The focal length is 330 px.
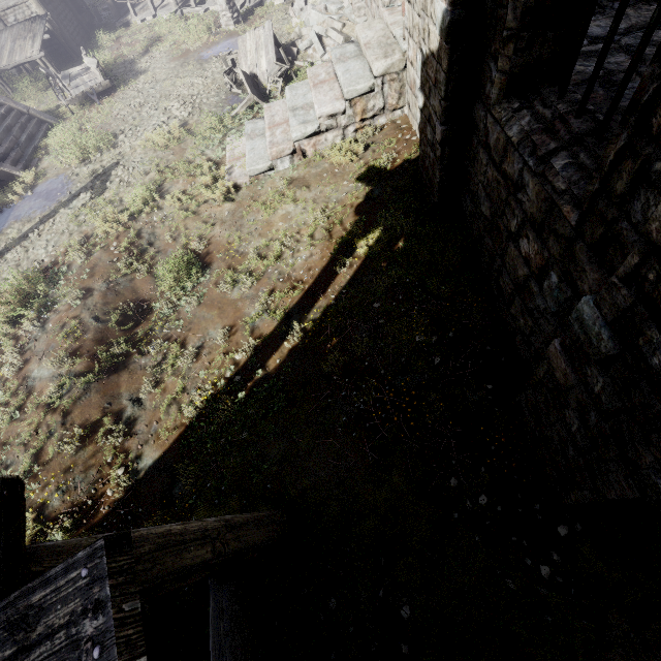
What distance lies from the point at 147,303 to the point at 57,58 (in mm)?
19422

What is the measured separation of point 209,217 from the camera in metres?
9.27

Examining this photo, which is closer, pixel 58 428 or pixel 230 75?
pixel 58 428

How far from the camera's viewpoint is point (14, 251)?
9.79 meters

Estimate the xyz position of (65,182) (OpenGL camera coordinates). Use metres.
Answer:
(-9.04, 5.06, -11.27)

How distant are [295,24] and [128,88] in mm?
7604

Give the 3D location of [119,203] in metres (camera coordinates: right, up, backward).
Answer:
(-6.32, 3.79, -9.89)

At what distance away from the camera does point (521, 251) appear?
13.5 ft

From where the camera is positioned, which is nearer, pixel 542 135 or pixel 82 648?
pixel 82 648

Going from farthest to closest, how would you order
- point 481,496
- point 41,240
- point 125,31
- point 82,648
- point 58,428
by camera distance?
point 125,31
point 41,240
point 58,428
point 481,496
point 82,648

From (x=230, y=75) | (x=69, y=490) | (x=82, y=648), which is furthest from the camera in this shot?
(x=230, y=75)

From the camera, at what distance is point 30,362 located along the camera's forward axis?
7.43 m

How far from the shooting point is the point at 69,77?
565 inches

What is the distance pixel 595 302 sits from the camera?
2408 millimetres

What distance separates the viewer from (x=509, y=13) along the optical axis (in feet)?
10.7

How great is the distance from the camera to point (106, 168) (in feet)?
36.5

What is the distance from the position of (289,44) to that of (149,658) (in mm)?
17711

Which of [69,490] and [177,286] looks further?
[177,286]

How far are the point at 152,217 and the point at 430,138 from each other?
25.5ft

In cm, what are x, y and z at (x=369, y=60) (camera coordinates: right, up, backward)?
(90, 626, -766)

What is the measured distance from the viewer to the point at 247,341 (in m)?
6.80

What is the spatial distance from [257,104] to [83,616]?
13.1 meters

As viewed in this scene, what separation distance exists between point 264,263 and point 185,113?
327 inches
